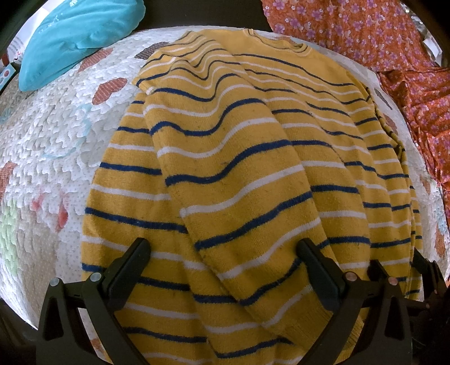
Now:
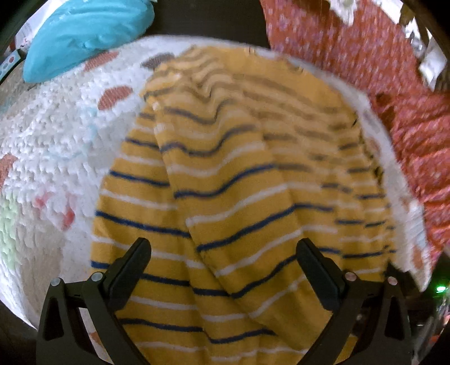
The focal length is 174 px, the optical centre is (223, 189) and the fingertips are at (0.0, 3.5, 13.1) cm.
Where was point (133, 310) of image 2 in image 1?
[131, 318]
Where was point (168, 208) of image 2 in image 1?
[161, 199]
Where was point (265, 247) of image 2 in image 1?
[278, 242]
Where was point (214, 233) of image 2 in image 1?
[215, 227]
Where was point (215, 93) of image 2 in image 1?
[213, 71]
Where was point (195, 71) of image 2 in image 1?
[191, 53]
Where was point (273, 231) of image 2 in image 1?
[286, 222]
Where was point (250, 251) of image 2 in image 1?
[260, 248]
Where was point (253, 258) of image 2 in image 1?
[264, 256]
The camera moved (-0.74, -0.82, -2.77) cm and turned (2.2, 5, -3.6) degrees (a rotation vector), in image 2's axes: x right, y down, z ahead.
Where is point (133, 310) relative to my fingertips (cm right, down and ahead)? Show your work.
Match in image 1: (131, 318)
Lens distortion: too large to triangulate
Depth ≈ 10.3 cm
Right of the camera ≈ -7.5 cm
Down from the camera ≈ 10.1 cm
From the fingertips = (right, down, depth) − fingertips = (-7.5, 10.1, 10.3) − (0.0, 3.5, 13.1) = (-7.5, 6.6, -2.8) cm
Would the fingertips close on that exact spot? no
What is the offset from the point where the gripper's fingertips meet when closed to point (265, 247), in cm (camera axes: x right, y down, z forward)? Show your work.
Match in image 1: (278, 242)
Lens distortion: small
Without the rotation = (278, 242) rotated by (-2.2, -5, 3.6) degrees = (259, 251)
Disparity in x = 259 − 265 = -6 px, too small to triangulate
Depth ≈ 12.3 cm
Right of the camera ≈ 3.2 cm
Down from the camera ≈ 4.4 cm
From the fingertips = (right, down, depth) − fingertips = (3.2, 4.4, 12.3) − (0.0, 3.5, 13.1) = (3.2, 0.9, -0.8) cm
Would the fingertips close on that exact spot? maybe
